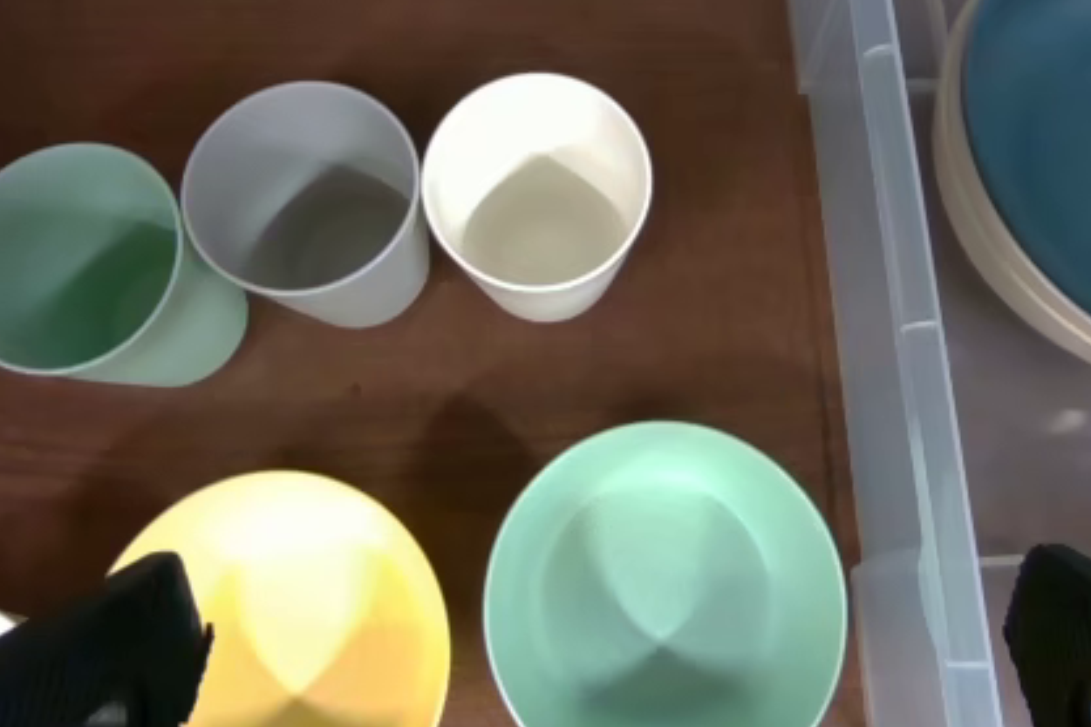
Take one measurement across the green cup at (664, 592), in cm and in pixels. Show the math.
Actual size ≈ 12.3 cm
Edge pixels: (485, 592), (843, 592)
Size in pixels = 843 − 485 = 358 px
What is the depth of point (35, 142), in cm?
37.4
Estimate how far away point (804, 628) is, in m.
0.304
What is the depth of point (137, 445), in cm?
33.6
